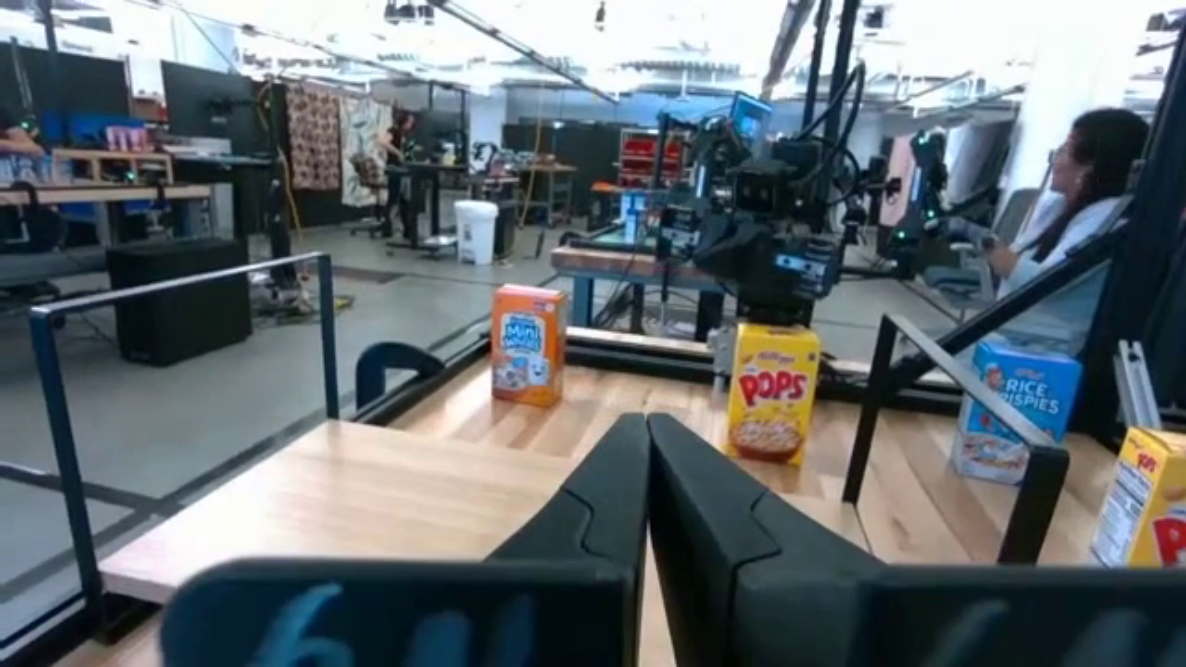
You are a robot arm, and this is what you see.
Input: Is the yellow cereal box at pixel column 775, row 362 wider than 5 inches across?
A) Yes B) No
Output: B
Input: As the camera sees it, how much left or right, up or down, and forward or back does the orange box at pixel column 529, row 325 need to travel to get to the blue cereal box at pixel column 1031, row 378?
A) 18.5 inches right, then 2.0 inches down, then 3.7 inches back B) 18.5 inches right, then 2.0 inches up, then 3.7 inches back C) 18.5 inches left, then 2.0 inches down, then 3.7 inches back D) 18.5 inches left, then 2.0 inches up, then 3.7 inches back
Output: A
Input: Which side of the image would the blue cereal box at pixel column 1031, row 378 move toward on its way to the yellow cereal box at pixel column 775, row 362, the left or the right?
A) left B) right
Output: A
Input: Is the orange box at pixel column 529, row 325 too wide to fit in a gripper that opens to 2 inches?
A) No B) Yes
Output: B
